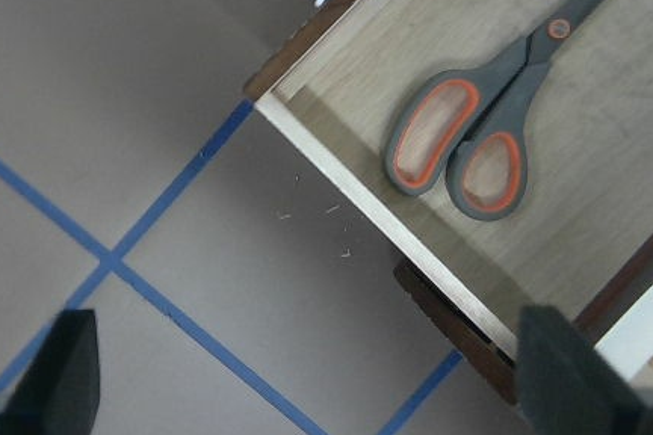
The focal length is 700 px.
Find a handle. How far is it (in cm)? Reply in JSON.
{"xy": [454, 98], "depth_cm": 36.1}
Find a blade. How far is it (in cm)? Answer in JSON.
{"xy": [582, 2], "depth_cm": 36.3}
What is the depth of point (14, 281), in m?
0.48
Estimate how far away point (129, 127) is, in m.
0.48
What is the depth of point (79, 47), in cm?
48.0
